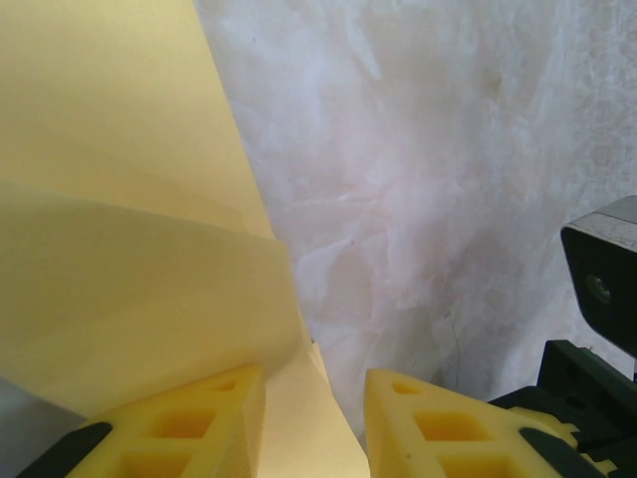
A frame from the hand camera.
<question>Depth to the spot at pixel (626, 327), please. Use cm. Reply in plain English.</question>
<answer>The depth at the spot at pixel (626, 327) is 11.3 cm.</answer>
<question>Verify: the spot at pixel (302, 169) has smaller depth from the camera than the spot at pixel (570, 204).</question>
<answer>yep</answer>
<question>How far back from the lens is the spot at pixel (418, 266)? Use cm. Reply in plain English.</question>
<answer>The z-distance from the camera to the spot at pixel (418, 266) is 14.1 cm.</answer>
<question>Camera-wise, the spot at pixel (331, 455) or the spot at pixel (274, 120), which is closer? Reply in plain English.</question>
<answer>Looking at the spot at pixel (331, 455) and the spot at pixel (274, 120), the camera sits closer to the spot at pixel (274, 120).</answer>
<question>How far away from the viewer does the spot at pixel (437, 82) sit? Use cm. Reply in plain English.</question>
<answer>Looking through the camera, the spot at pixel (437, 82) is about 13.9 cm away.</answer>
